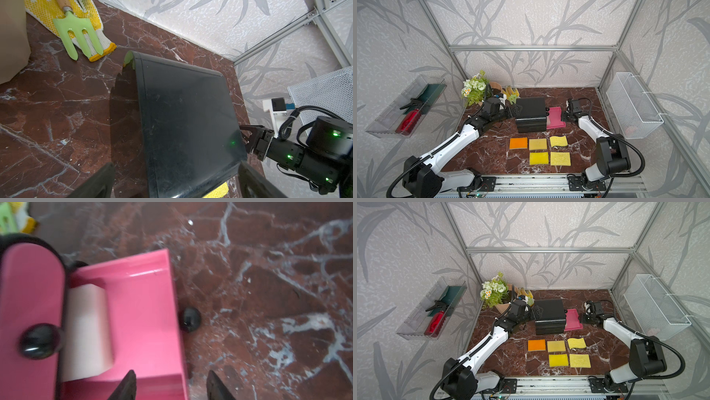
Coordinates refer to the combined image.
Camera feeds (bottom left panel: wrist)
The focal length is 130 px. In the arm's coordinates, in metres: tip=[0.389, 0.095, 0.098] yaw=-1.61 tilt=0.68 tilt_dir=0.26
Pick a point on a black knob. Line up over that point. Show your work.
Black knob: at (190, 319)
Spot straight below the gripper: (182, 358)
Offset right in the picture ≈ 0.008 m
Offset up in the picture ≈ 0.041 m
Picture right, in the arm's axes = (cos(yaw), sin(yaw)) = (cos(-1.61), sin(-1.61)) = (-0.039, -0.999)
Picture up, in the arm's axes = (-sin(yaw), cos(yaw)) = (0.999, -0.039)
Move = offset right · picture right + offset up · picture up = 0.008 · (-0.039, -0.999) + 0.041 · (0.999, -0.039) = (0.041, -0.010) m
New position = tip + move = (0.389, 0.095) + (0.041, -0.010) = (0.430, 0.085) m
Length of the move = √(0.041² + (-0.010)²) = 0.042 m
Lined up before the move (within 0.02 m)? 0.042 ≥ 0.02, so no
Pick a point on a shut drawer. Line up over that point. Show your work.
Shut drawer: at (25, 304)
Spot straight below the gripper: (182, 358)
Offset right in the picture ≈ -0.134 m
Offset up in the picture ≈ 0.051 m
Picture right, in the arm's axes = (cos(yaw), sin(yaw)) = (cos(-1.61), sin(-1.61)) = (-0.039, -0.999)
Picture up, in the arm's axes = (-sin(yaw), cos(yaw)) = (0.999, -0.039)
Move = offset right · picture right + offset up · picture up = -0.134 · (-0.039, -0.999) + 0.051 · (0.999, -0.039) = (0.056, 0.132) m
New position = tip + move = (0.389, 0.095) + (0.056, 0.132) = (0.445, 0.227) m
Length of the move = √(0.056² + 0.132²) = 0.143 m
Lined up before the move (within 0.02 m)? 0.143 ≥ 0.02, so no
